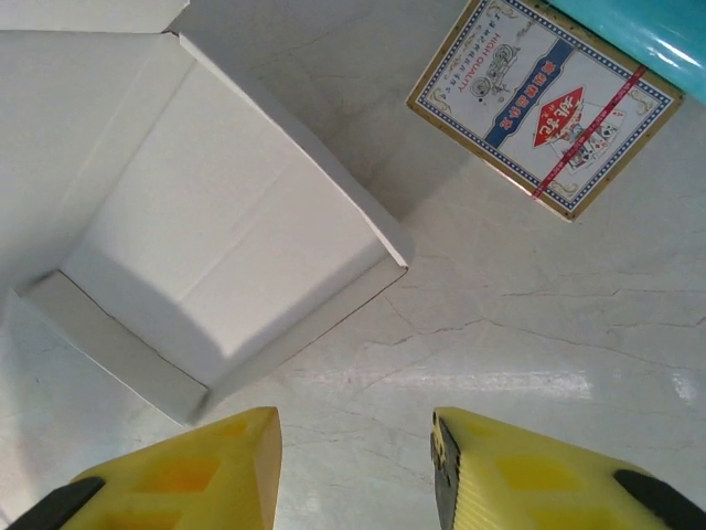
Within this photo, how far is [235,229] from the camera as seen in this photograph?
0.856 feet

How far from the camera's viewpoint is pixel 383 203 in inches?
8.86

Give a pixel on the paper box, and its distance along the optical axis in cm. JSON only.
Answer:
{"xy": [222, 232], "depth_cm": 26.5}

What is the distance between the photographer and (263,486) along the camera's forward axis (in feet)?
0.257

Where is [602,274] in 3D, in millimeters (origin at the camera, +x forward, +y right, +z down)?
(197, 117, 4)

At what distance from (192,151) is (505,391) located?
0.220 metres

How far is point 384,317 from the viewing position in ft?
0.794

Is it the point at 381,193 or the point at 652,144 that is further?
the point at 381,193

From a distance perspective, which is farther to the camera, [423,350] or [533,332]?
[423,350]

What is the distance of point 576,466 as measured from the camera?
6.5 cm

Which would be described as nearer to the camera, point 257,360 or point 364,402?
point 364,402

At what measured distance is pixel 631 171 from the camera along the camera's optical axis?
0.183 meters

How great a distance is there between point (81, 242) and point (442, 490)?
0.977ft

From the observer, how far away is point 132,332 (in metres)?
0.318

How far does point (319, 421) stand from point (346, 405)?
25 millimetres

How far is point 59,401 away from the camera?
0.375m

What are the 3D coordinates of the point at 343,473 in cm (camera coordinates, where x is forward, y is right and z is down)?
(28.2, -0.3, 13.5)

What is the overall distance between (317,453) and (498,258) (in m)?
0.174

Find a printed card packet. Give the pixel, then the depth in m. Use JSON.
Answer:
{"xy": [546, 99], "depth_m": 0.171}
